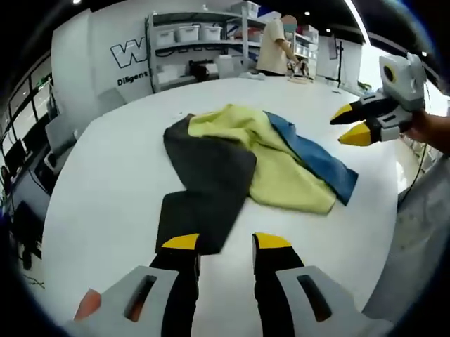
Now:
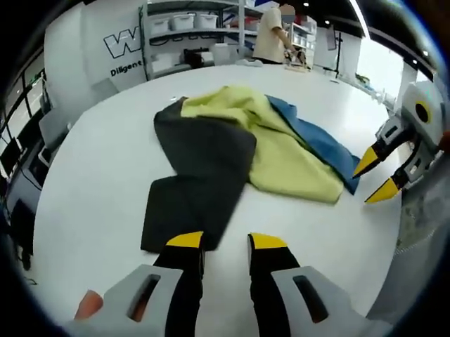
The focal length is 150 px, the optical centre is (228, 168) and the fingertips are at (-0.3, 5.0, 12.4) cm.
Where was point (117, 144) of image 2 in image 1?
[127, 156]
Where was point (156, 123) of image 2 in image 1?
[165, 139]
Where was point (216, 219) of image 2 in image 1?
[220, 230]
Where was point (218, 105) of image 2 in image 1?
[222, 124]
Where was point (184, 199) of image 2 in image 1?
[193, 212]
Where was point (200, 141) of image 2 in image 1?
[206, 159]
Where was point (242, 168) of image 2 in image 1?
[244, 184]
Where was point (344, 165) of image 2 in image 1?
[337, 178]
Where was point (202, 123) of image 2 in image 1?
[207, 143]
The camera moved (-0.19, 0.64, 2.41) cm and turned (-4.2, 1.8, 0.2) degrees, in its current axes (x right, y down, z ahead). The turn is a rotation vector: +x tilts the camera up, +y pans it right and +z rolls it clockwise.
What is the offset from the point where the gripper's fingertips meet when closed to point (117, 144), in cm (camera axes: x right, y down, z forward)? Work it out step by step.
Same point in image 1: (127, 156)
Lens distortion: too large to triangulate
Depth ≈ 23.6 cm
Right of the camera ≈ -22.3 cm
Down from the camera ≈ -4.8 cm
From the fingertips = (right, down, depth) − fingertips = (-22.3, -4.8, 23.6) − (-0.3, 5.0, 12.4) = (-22.0, -9.8, 11.2) cm
Between the fingers? no
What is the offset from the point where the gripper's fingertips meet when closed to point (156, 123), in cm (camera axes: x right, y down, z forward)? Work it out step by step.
Same point in image 1: (165, 139)
Lens distortion: too large to triangulate
Depth ≈ 23.8 cm
Right of the camera ≈ -12.9 cm
Down from the camera ≈ -8.1 cm
From the fingertips = (right, down, depth) − fingertips = (-12.9, -8.1, 23.8) − (-0.3, 5.0, 12.4) = (-12.6, -13.1, 11.4) cm
Between the fingers? no
